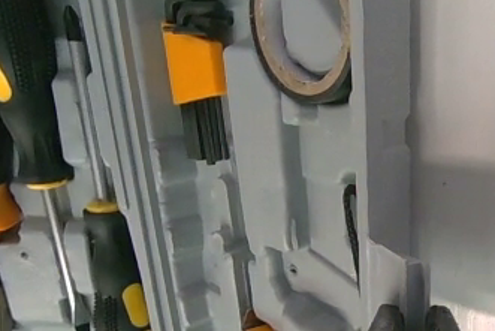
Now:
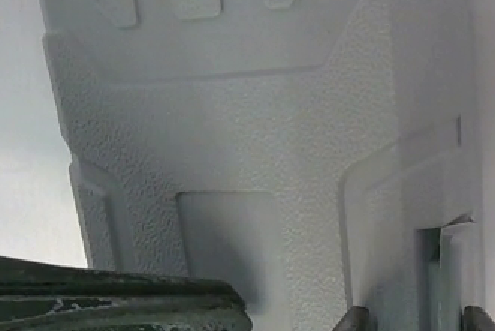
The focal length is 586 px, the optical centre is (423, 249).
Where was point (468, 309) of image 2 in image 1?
on the gripper
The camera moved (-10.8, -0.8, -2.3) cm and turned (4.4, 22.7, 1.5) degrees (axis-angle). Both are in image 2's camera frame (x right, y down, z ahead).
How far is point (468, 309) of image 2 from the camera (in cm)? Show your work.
Same point in image 1: it moves with the camera, so can't triangulate
Depth ≈ 14.0 cm
